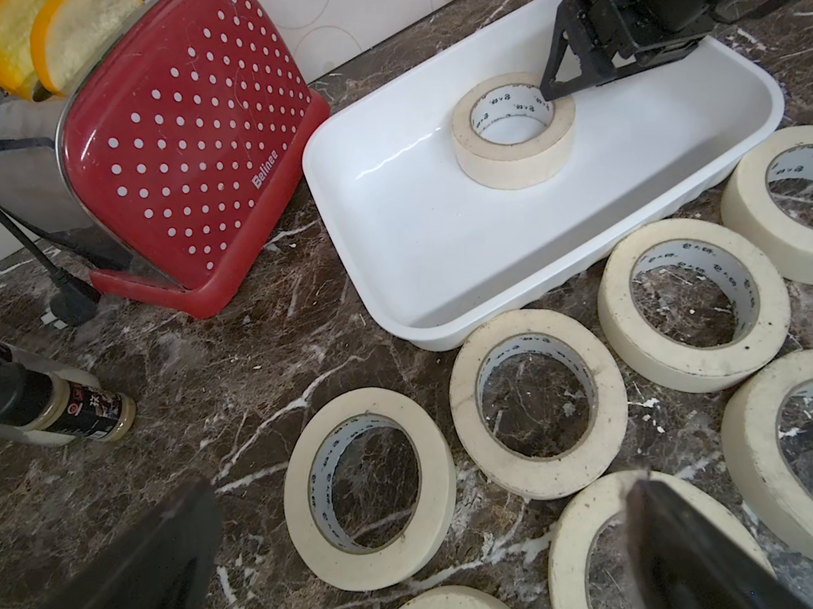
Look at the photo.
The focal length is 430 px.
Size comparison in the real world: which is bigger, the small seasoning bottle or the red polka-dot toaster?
The red polka-dot toaster.
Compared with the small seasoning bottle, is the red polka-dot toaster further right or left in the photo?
Right.
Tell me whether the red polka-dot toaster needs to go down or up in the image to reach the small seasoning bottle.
Down.
